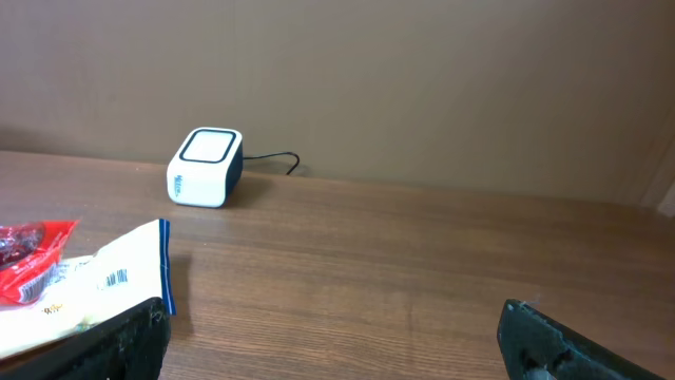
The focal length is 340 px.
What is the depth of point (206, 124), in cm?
62.2
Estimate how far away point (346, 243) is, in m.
0.448
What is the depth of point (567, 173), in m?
0.597
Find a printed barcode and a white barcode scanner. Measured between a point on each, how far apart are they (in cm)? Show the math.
Printed barcode: at (118, 276), depth ≈ 30.4 cm
White barcode scanner: at (207, 163), depth ≈ 50.3 cm
Difference across the image ≈ 11.6 cm
Depth difference = 50.3 − 30.4 = 19.9 cm
Total distance = √(difference across the image² + depth difference²) = √(11.6² + 19.9²) = 23.0 cm
